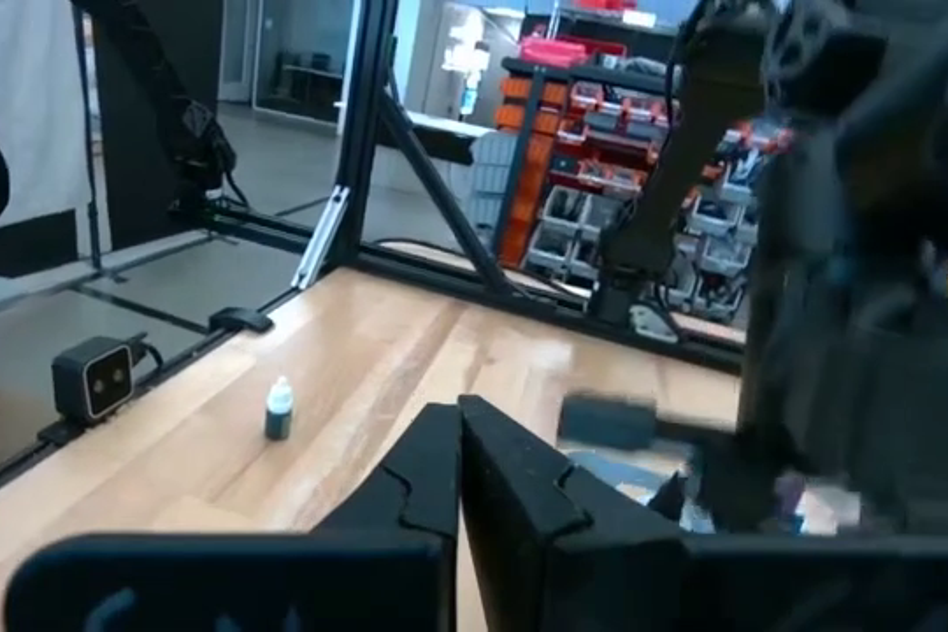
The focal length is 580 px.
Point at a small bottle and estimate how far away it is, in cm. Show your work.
Location: (280, 401)
Endpoints: (279, 378), (279, 439)
Size in the image = 439 - 378 = 61 px
True size: about 4.6 cm
Distance from the camera = focal length * true size / size in the image = 580 * 4.6 / 61 = 43.7 cm
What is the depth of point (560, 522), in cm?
6.1
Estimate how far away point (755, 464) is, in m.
0.202
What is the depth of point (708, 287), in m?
2.109
